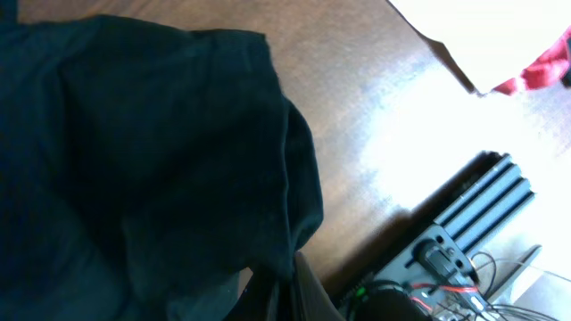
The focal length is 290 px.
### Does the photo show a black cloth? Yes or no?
Yes

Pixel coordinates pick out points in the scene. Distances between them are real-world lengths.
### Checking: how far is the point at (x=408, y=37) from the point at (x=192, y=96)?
Approx. 21.1 centimetres

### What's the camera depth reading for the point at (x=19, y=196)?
Approx. 24.2 centimetres

